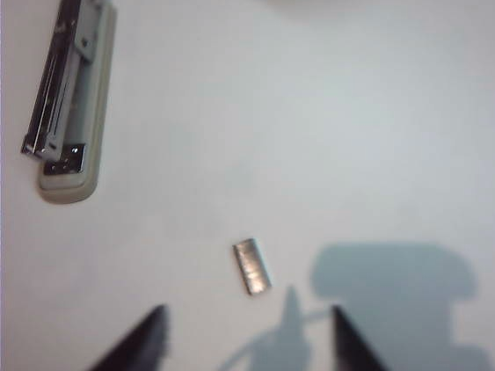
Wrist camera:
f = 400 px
For the fingertips to be even with the stapler at x=63, y=137, the arm must advance 16.2 cm.
Centering the tool tip on the stapler at x=63, y=137 calls for a sideways translation of 13.8 cm to the left.
